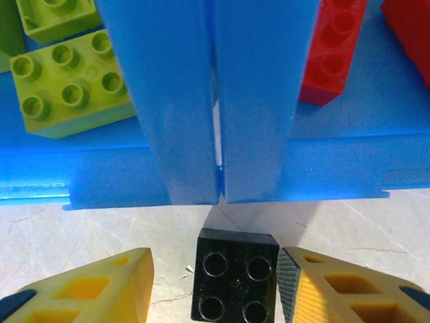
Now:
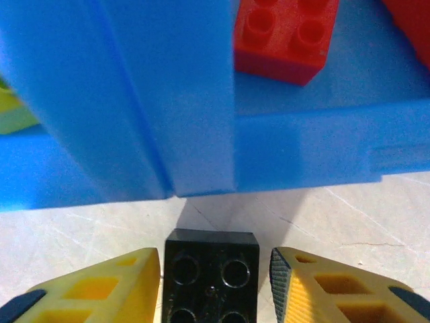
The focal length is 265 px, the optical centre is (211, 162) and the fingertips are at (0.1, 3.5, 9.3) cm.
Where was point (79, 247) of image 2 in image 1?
[116, 240]
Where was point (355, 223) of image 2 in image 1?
[364, 230]
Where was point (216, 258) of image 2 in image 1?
[242, 255]
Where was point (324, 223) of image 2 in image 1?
[335, 229]
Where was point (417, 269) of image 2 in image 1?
[418, 274]
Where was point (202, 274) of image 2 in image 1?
[229, 268]
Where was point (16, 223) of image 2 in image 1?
[63, 217]
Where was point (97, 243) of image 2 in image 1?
[132, 238]
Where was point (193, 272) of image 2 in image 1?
[222, 266]
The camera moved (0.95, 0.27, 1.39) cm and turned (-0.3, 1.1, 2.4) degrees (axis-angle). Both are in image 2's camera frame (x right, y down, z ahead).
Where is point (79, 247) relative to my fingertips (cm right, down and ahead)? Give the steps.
Same point in image 1: (116, 240)
Lens distortion: small
Corrected for the turn = (116, 240) rotated by (0.3, -1.1, -2.4) degrees = (114, 243)
Disparity in x = 114 - 79 = 35 px
Pixels from centre = 114 - 211 = -97 px
Depth = (focal length × move right - pixels from centre × move ahead) / disparity = (265 × 0.95 - (-97) × 1.39) / 35 = (251.75 - (-134.83)) / 35 = 386.58 / 35 = 11.0 cm
Right of the camera = (x - centre x) × depth / focal length = (79 - 211) × 11.0 / 265 = -5.5 cm
Down from the camera = (y - centre y) × depth / focal length = (247 - 162) × 11.0 / 265 = 3.5 cm
Offset = (right, down, depth) - fingertips = (-5.5, 3.5, 11.0) - (0.1, 3.5, 9.3) = (-5.6, 0.0, 1.7) cm
Between the fingers? no
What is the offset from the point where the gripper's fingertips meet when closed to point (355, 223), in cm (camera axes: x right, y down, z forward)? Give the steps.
Same point in image 1: (364, 230)
Lens distortion: small
Corrected for the turn = (364, 230) rotated by (0.3, -1.1, -2.4) degrees = (360, 222)
Disparity in x = 360 - 355 = 5 px, too small to triangulate
Estimated depth ≈ 10.5 cm
Right of the camera = (x - centre x) × depth / focal length = (355 - 211) × 10.5 / 265 = 5.7 cm
Down from the camera = (y - centre y) × depth / focal length = (223 - 162) × 10.5 / 265 = 2.4 cm
Offset = (right, down, depth) - fingertips = (5.7, 2.4, 10.5) - (0.1, 3.5, 9.3) = (5.6, -1.1, 1.2) cm
Between the fingers? no
